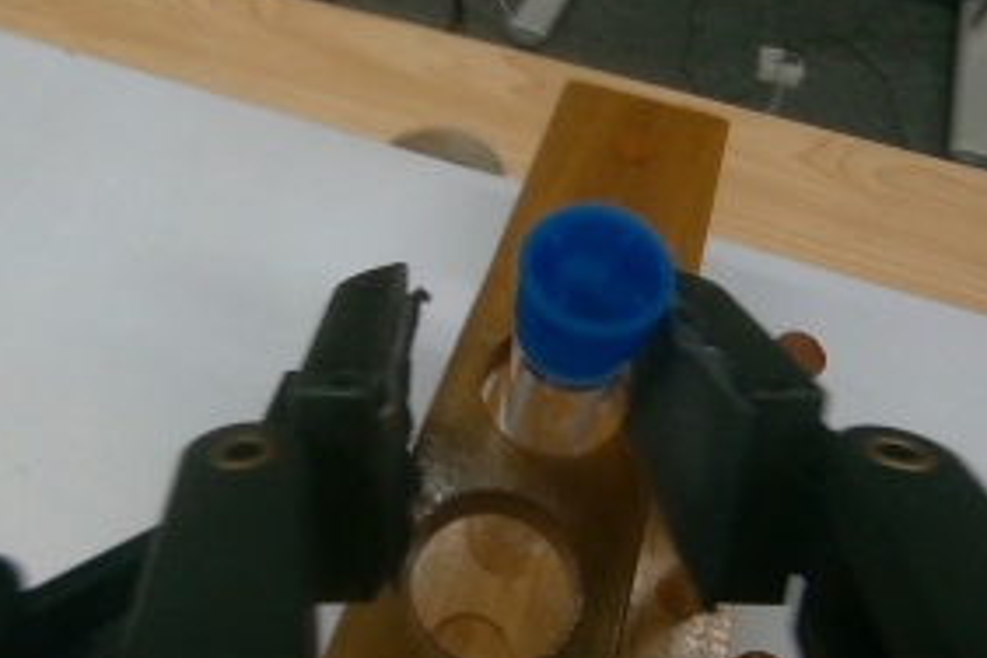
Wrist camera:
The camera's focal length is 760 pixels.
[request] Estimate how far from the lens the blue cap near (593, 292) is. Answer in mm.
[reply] 73
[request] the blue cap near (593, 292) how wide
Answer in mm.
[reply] 17
